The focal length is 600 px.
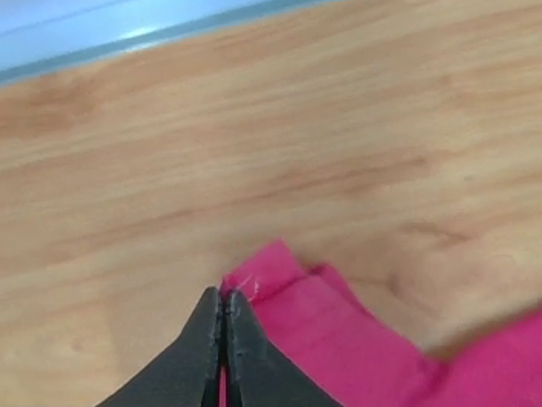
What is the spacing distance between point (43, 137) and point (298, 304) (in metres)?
0.165

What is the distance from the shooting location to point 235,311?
12.9 centimetres

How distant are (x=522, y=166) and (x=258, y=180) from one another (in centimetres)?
13.5

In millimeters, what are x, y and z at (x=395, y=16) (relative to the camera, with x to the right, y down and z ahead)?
(65, -99, 326)

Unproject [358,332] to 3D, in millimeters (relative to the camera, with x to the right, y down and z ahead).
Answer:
(44, 65, 305)

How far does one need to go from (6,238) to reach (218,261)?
11.7cm

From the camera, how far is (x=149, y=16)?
1.070ft

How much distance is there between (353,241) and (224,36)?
13.0 centimetres

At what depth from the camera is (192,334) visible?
113 millimetres

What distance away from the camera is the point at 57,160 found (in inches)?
12.59

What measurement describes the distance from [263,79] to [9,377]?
20.9cm

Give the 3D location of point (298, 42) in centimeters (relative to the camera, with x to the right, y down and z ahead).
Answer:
(1.4, -8.6, 32.5)

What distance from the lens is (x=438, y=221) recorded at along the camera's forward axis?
312 millimetres

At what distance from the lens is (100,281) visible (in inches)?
12.23

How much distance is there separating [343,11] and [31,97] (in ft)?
0.578

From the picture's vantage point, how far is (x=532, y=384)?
0.987ft

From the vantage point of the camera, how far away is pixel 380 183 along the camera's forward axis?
0.315m

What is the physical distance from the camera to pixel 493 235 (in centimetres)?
31.1
